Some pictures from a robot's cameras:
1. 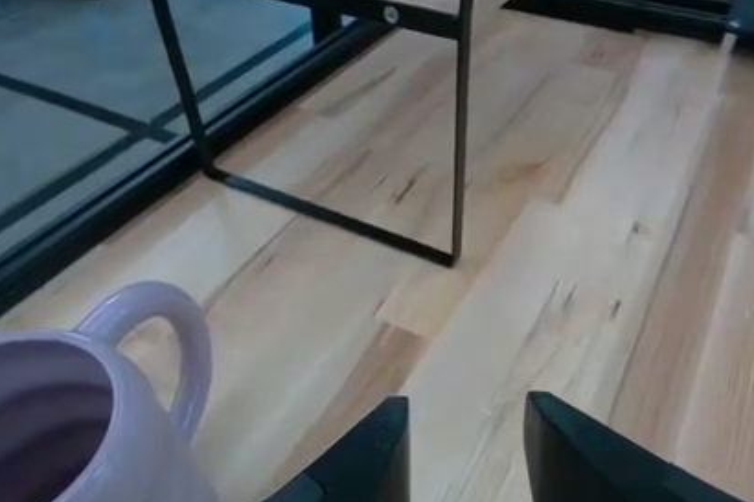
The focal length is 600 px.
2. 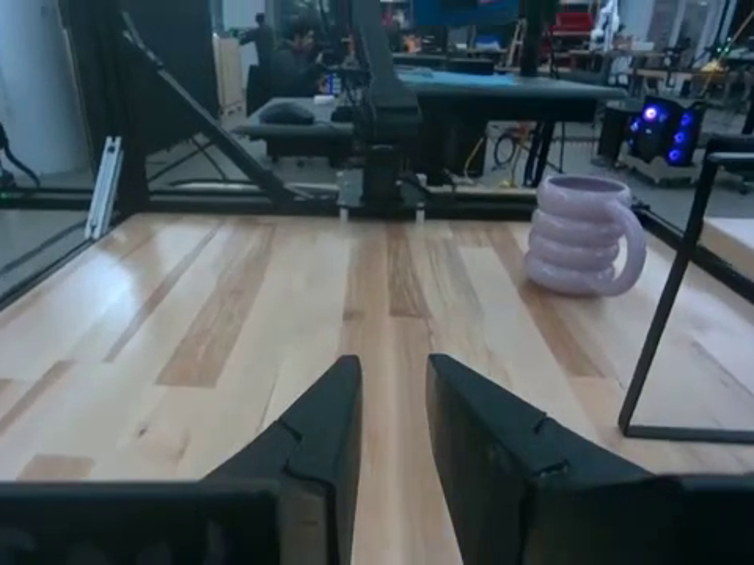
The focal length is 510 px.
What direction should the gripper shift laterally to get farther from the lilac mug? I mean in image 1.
right

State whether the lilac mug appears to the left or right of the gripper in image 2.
right

